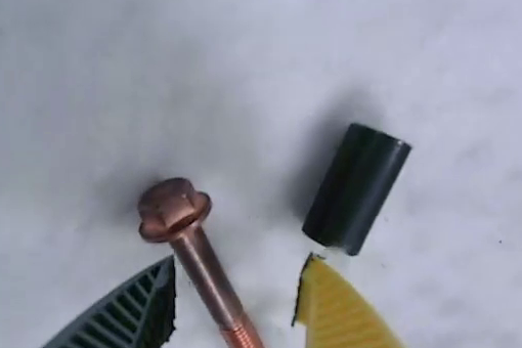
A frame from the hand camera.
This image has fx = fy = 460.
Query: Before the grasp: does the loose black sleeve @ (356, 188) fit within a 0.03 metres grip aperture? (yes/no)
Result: yes
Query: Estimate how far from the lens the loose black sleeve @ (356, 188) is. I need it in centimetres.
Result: Somewhere near 13.3 centimetres.
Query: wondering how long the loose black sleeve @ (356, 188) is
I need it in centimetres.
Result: Somewhere around 3.6 centimetres.
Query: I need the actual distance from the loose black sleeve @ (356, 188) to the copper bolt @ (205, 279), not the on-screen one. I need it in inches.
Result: It's about 2.0 inches.
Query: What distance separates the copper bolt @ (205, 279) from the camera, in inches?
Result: Looks like 5.3 inches.
